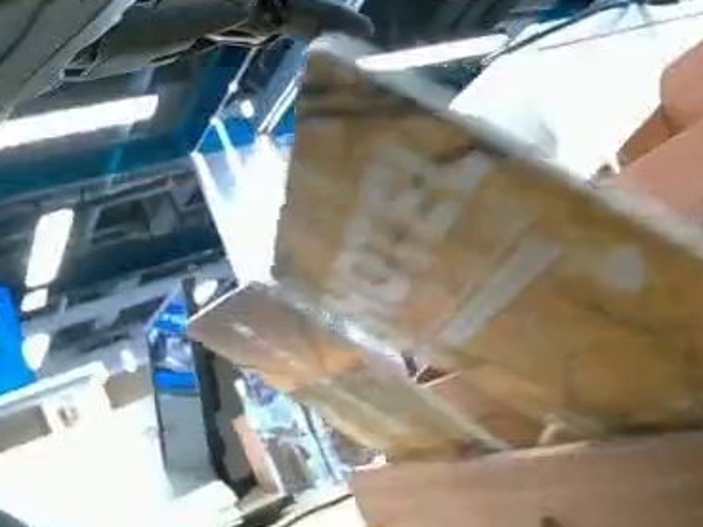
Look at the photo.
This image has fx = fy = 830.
If you measured from the camera, would the point at (297,424) or the point at (419,333) be closer?
Answer: The point at (419,333)
The point at (405,201) and the point at (635,430): distance in cm? Roughly is fine.
Answer: Around 5 cm
Which one is closer to the lens, the point at (417,168) or the point at (635,430), in this image?
Answer: The point at (417,168)
Depth reading at the point at (405,201) in cm? Roughly is fine.
Answer: Around 7 cm
From where this photo was taken, how far away is the point at (329,81) in cm? Roughly is fine.
Answer: Around 6 cm
